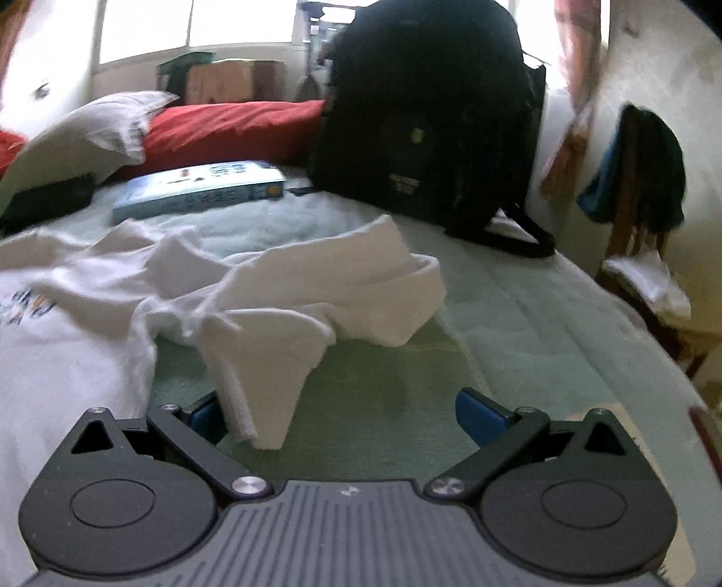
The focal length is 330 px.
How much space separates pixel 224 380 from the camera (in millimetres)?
120

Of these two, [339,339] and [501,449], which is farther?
[339,339]

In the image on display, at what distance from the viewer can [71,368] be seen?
0.151 m

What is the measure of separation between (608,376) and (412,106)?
16.43 inches

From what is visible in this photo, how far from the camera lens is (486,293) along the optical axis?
0.295 m

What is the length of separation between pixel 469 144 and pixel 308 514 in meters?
0.473

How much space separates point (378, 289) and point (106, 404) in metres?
0.170

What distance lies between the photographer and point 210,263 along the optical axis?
22.1 cm

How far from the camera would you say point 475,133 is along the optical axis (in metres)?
0.396

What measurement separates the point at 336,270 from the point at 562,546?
16.8 cm

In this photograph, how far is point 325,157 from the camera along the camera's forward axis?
509 millimetres

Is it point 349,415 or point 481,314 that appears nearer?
point 349,415

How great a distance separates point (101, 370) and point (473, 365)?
235 mm

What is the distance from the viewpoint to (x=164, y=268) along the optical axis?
0.228 meters

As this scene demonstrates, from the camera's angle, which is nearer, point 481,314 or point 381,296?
point 381,296

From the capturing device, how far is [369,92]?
0.437 meters

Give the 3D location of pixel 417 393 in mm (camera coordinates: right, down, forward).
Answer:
(39, 48, 186)

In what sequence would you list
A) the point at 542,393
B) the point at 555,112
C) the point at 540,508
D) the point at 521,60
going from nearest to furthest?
the point at 540,508
the point at 542,393
the point at 521,60
the point at 555,112

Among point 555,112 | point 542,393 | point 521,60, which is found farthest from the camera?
point 555,112

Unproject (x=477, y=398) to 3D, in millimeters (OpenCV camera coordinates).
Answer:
(45, 31, 111)

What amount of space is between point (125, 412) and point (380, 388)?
13.9 centimetres

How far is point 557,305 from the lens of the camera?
0.298 m

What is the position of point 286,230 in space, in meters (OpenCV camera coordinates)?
(-0.070, -0.088, 0.360)
